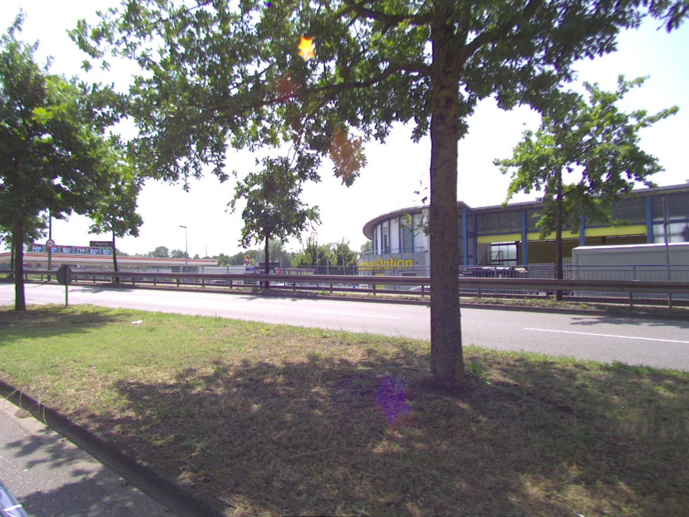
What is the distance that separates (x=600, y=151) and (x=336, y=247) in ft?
130

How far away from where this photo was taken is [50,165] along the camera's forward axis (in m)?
10.8

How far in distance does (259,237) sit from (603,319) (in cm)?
1460

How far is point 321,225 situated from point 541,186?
931 cm

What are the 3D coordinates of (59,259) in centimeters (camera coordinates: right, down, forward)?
(-3521, 11, 5100)

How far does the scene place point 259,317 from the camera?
1148cm

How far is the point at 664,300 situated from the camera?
45.3 ft

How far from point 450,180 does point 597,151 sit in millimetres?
9337

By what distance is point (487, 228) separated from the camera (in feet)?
94.8

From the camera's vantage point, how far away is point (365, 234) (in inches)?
1470

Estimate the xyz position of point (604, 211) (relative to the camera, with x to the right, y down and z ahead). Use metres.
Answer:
(7.77, -1.38, 13.42)

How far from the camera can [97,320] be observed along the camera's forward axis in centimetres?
1062

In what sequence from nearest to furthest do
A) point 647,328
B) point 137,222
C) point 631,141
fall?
point 647,328 < point 631,141 < point 137,222

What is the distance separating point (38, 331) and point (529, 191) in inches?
554

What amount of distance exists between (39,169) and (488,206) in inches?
972

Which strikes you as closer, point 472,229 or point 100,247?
point 472,229

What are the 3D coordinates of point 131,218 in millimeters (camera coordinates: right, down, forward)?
(-13277, -2391, 25900)

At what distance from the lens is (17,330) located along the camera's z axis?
8559mm

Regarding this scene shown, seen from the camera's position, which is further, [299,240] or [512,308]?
[299,240]

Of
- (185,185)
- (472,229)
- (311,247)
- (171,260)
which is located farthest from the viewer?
(171,260)

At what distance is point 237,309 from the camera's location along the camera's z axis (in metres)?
13.6

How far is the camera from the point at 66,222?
13.3 m

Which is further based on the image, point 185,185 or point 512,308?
point 512,308
